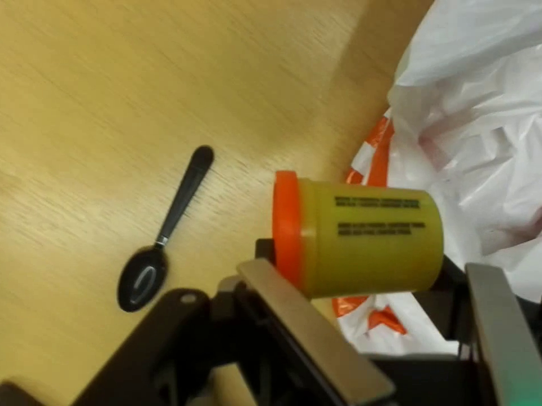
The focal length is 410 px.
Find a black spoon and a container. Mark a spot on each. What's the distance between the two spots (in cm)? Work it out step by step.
Black spoon: at (143, 275), depth ≈ 34.6 cm
Container: at (356, 233), depth ≈ 13.2 cm
Gap across the image ≈ 14.2 cm
Depth gap = 34.6 - 13.2 = 21.4 cm
Total distance = √(gap across the image² + depth gap²) = √(14.2² + 21.4²) = 25.7 cm
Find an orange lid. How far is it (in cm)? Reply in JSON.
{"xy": [286, 192], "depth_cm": 13.8}
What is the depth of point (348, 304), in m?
0.317
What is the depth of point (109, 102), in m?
0.316
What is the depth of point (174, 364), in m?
0.086
